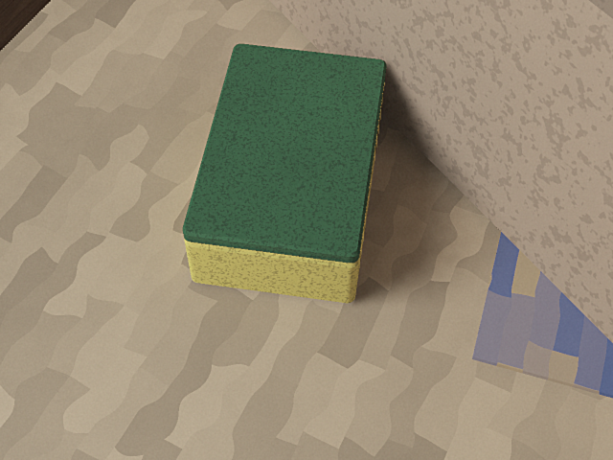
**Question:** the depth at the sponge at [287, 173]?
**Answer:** 0.331 m

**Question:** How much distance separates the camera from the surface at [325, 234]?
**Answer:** 0.315 m

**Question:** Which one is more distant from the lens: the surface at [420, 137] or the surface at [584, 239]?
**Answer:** The surface at [420, 137]

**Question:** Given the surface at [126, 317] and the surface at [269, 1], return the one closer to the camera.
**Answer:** The surface at [126, 317]

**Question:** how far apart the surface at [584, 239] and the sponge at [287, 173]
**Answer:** 0.107 m

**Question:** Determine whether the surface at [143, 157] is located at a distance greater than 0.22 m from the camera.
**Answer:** Yes

